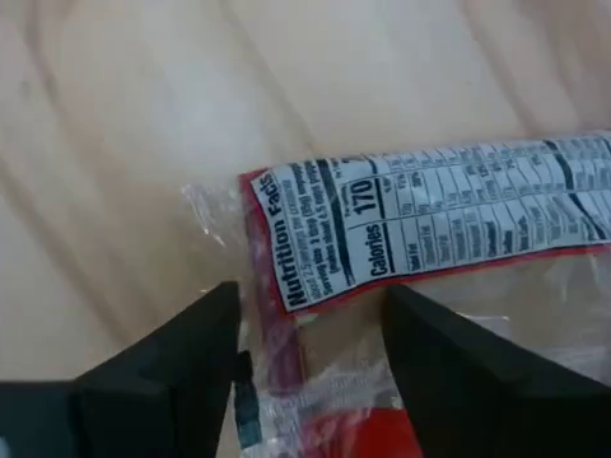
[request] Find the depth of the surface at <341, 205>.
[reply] Approximately 0.095 metres
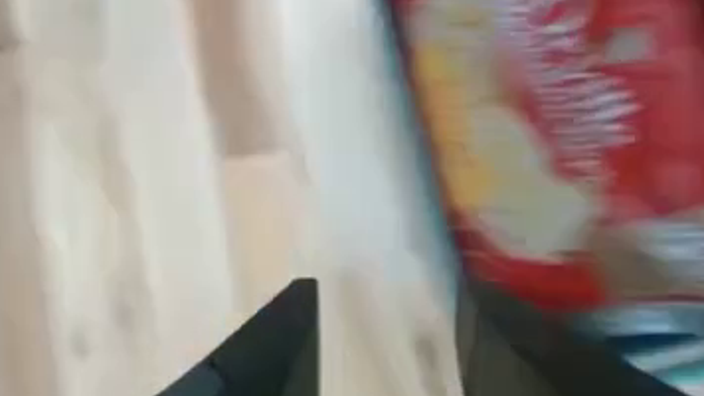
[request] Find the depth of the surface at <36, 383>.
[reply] Approximately 0.298 metres
